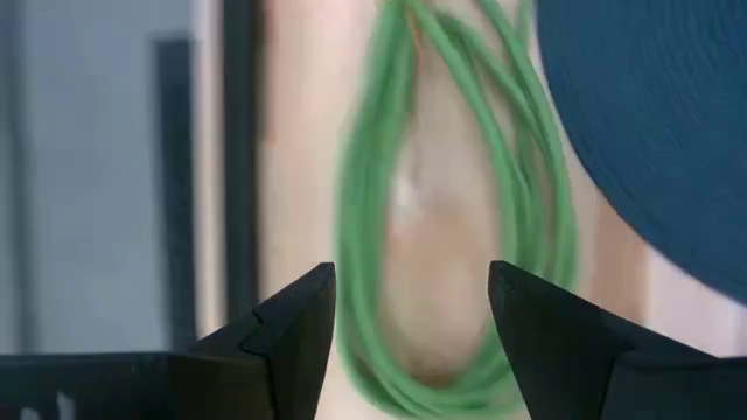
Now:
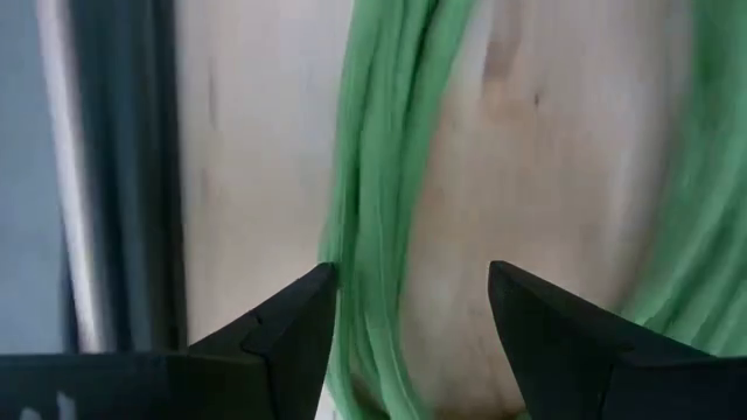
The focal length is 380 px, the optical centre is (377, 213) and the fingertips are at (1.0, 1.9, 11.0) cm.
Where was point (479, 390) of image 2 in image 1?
[432, 360]
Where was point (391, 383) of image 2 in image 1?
[377, 351]
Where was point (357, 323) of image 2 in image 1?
[353, 311]
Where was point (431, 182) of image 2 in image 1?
[389, 236]
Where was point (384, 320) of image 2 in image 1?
[370, 312]
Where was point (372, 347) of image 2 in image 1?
[362, 330]
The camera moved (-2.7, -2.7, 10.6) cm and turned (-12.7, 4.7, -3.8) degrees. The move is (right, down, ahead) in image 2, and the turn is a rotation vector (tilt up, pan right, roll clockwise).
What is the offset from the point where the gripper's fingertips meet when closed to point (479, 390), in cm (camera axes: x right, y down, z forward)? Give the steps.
In image 1: (432, 360)
Lens distortion: small
With the camera's turn undone = (432, 360) rotated by (12.7, -4.7, 3.8) degrees = (392, 271)
Parallax in y = 271 - 390 = -119 px
Pixels from centre = 271 - 213 = 58 px
Depth = (focal length * move down - pixels from centre * move ahead) / parallax = (380 * (-2.7) - 58 * 10.6) / (-119) = (-1026 - 614.8) / (-119) = -1640.8 / (-119) = 13.8 cm
Right of the camera = (x - centre x) * depth / focal length = (479 - 377) * 13.8 / 380 = 3.7 cm
Down from the camera = (y - centre y) * depth / focal length = (390 - 213) * 13.8 / 380 = 6.4 cm
Offset = (right, down, depth) - fingertips = (3.7, 6.4, 13.8) - (1.0, 1.9, 11.0) = (2.7, 4.5, 2.8) cm
Would closing now pinch that exact spot? no
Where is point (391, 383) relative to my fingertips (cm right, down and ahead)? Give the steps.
In image 1: (377, 351)
Lens distortion: small
With the camera's turn undone = (377, 351) rotated by (12.7, -4.7, 3.8) degrees = (340, 260)
Parallax in y = 260 - 383 = -123 px
Pixels from centre = 260 - 213 = 47 px
Depth = (focal length * move down - pixels from centre * move ahead) / parallax = (380 * (-2.7) - 47 * 10.6) / (-123) = (-1026 - 498.2) / (-123) = -1524.2 / (-123) = 12.4 cm
Right of the camera = (x - centre x) * depth / focal length = (391 - 377) * 12.4 / 380 = 0.5 cm
Down from the camera = (y - centre y) * depth / focal length = (383 - 213) * 12.4 / 380 = 5.5 cm
Offset = (right, down, depth) - fingertips = (0.5, 5.5, 12.4) - (1.0, 1.9, 11.0) = (-0.5, 3.6, 1.4) cm
Would closing now pinch that exact spot? no
